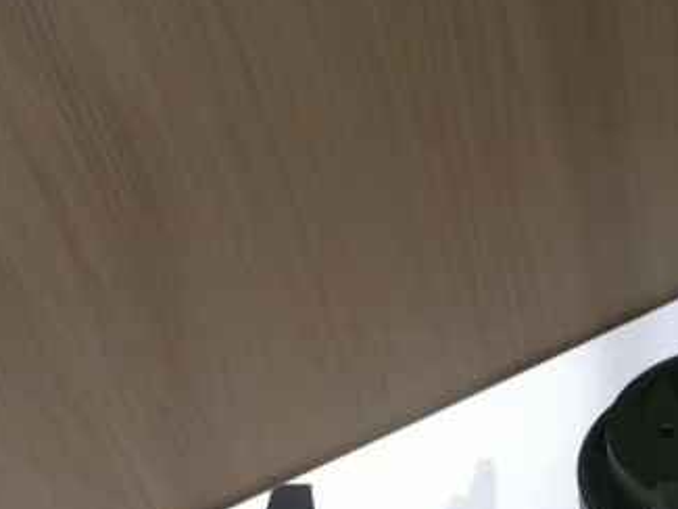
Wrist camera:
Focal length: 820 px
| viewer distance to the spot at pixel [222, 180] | 352 mm |
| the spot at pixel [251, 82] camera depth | 345 mm |
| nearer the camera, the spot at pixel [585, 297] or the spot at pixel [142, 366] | the spot at pixel [142, 366] |
